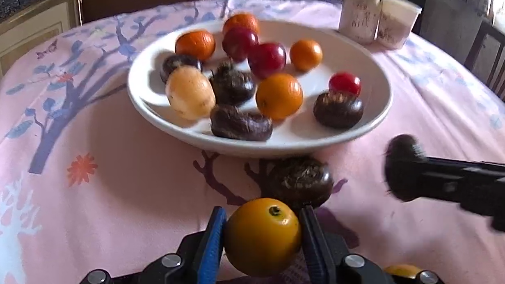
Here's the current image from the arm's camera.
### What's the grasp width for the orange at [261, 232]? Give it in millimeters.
34mm

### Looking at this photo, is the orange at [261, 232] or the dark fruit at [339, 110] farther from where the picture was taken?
The dark fruit

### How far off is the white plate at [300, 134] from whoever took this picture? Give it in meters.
0.196m

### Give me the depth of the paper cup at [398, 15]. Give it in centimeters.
31.9cm

